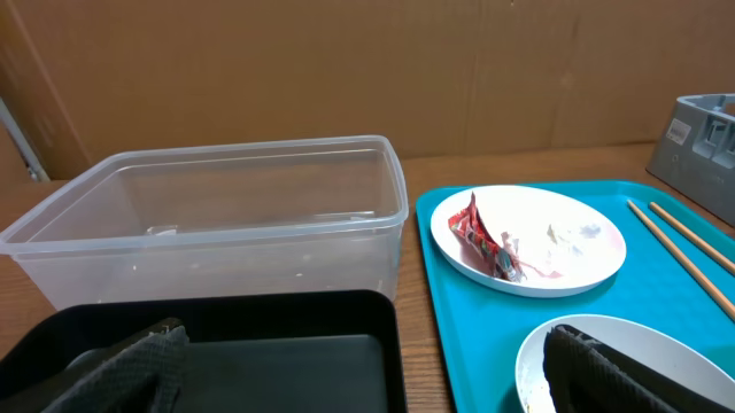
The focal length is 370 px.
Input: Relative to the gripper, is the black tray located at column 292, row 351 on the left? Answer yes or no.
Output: Yes
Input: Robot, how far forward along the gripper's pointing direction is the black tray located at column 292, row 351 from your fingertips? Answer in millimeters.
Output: 138
